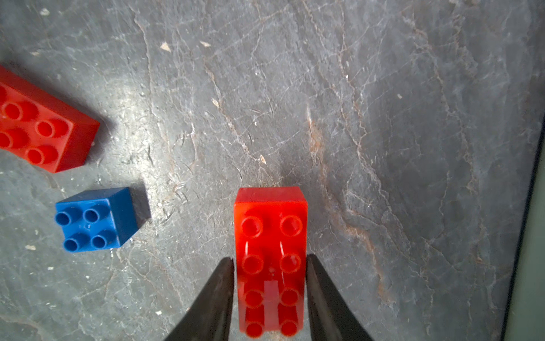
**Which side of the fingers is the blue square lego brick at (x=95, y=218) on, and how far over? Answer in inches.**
Should be 4.1 in left.

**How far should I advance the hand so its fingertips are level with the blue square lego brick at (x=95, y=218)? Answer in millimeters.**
Roughly 26 mm ahead of the tips.

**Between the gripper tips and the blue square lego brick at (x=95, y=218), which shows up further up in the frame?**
The blue square lego brick at (x=95, y=218) is further up in the frame.

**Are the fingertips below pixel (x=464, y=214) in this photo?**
Yes.

